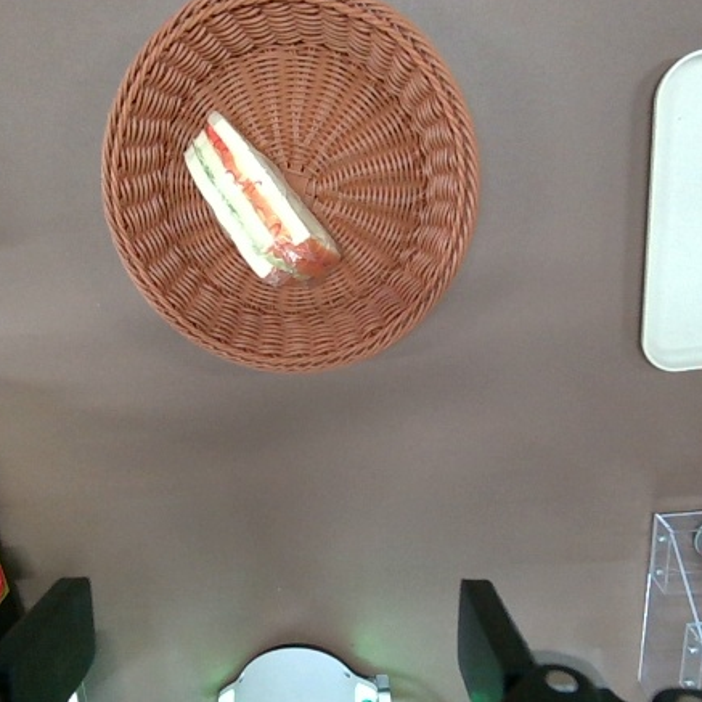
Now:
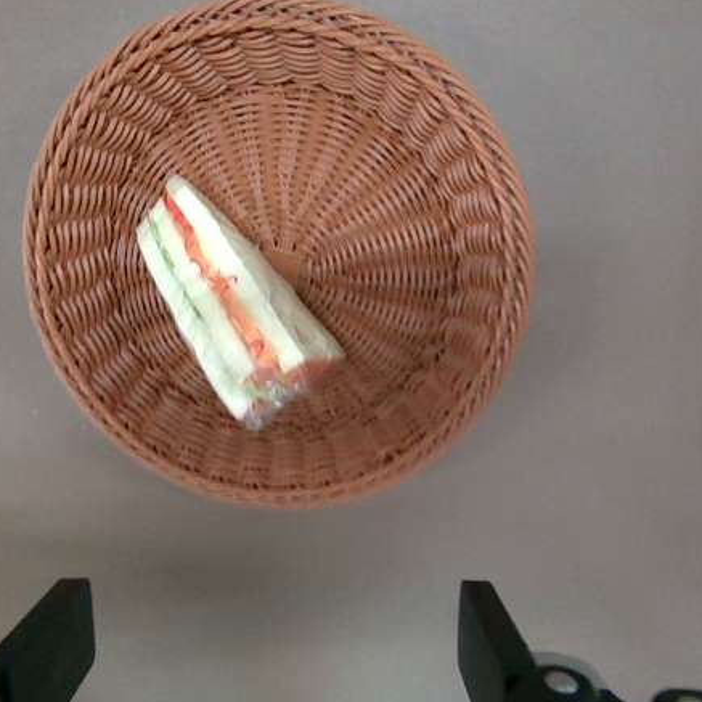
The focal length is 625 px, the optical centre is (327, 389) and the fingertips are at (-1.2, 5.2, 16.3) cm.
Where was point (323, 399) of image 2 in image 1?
[324, 292]
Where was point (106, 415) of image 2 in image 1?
[159, 297]
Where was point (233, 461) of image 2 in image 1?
[254, 338]
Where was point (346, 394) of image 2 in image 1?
[341, 288]
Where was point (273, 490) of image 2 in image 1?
[285, 359]
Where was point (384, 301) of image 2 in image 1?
[370, 212]
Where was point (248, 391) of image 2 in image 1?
[270, 259]
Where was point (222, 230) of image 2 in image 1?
[250, 149]
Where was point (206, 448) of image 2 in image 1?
[233, 328]
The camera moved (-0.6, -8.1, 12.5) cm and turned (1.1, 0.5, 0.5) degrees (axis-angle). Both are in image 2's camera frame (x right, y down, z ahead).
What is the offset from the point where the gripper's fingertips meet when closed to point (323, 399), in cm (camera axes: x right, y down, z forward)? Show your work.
Match in image 1: (324, 292)
Lens distortion: small
With the camera's turn undone = (324, 292) rotated by (-1.1, -0.5, -0.5) degrees = (318, 304)
Shift in y = 304 - 399 = -95 px
Pixels from centre = 304 - 389 = -85 px
Depth = (focal length × move down - pixels from centre × move ahead) / shift = (625 × (-8.1) - (-85) × 12.5) / (-95) = (-5062.5 - (-1062.5)) / (-95) = -4000 / (-95) = 42.1 cm
Right of the camera = (x - centre x) × depth / focal length = (323 - 327) × 42.1 / 625 = -0.3 cm
Down from the camera = (y - centre y) × depth / focal length = (399 - 389) × 42.1 / 625 = 0.7 cm
From the fingertips = (right, down, depth) - fingertips = (-0.3, 0.7, 42.1) - (-1.2, 5.2, 16.3) = (0.9, -4.5, 25.8) cm
Between the fingers? no
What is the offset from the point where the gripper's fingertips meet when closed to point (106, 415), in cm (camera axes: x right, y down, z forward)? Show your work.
Match in image 1: (159, 297)
Lens distortion: small
With the camera's turn undone = (159, 297) rotated by (-1.1, -0.5, -0.5) degrees = (153, 311)
Shift in y = 311 - 415 = -104 px
Pixels from centre = 311 - 389 = -78 px
Depth = (focal length × move down - pixels from centre × move ahead) / shift = (625 × (-8.1) - (-78) × 12.5) / (-104) = (-5062.5 - (-975)) / (-104) = -4087.5 / (-104) = 39.3 cm
Right of the camera = (x - centre x) × depth / focal length = (106 - 327) × 39.3 / 625 = -13.9 cm
Down from the camera = (y - centre y) × depth / focal length = (415 - 389) × 39.3 / 625 = 1.6 cm
From the fingertips = (right, down, depth) - fingertips = (-13.9, 1.6, 39.3) - (-1.2, 5.2, 16.3) = (-12.7, -3.6, 23.0) cm
Between the fingers? no
